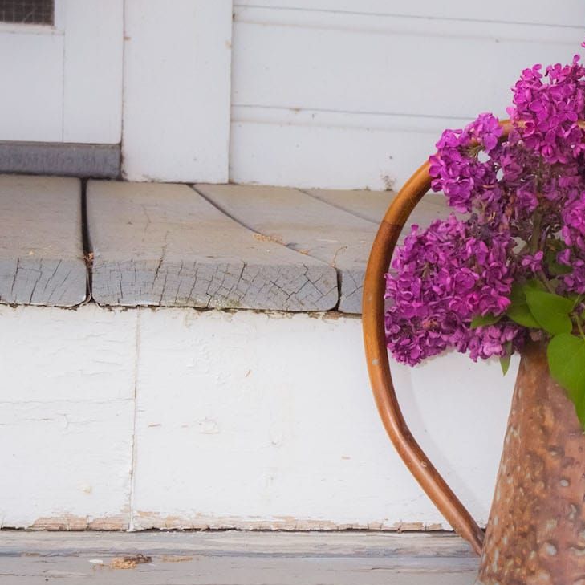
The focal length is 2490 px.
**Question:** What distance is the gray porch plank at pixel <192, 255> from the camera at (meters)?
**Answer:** 1.93

